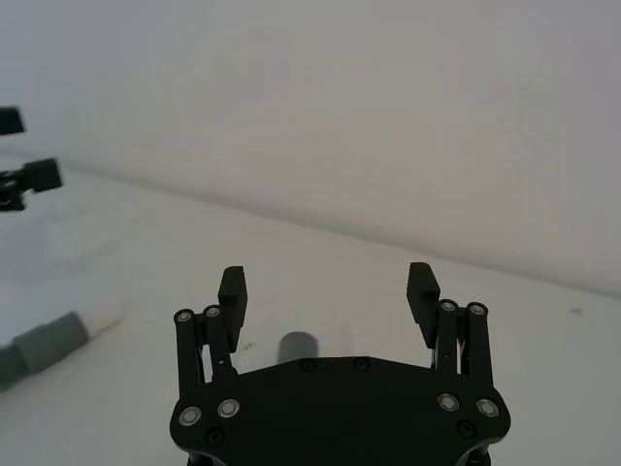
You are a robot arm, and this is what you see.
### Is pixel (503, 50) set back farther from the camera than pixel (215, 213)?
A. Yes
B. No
B

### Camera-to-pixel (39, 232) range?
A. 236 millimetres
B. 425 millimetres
B

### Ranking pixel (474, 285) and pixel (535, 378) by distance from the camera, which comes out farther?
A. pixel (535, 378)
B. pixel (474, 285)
B

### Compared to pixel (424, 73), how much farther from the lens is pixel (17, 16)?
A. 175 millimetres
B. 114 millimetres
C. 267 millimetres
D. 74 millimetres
B

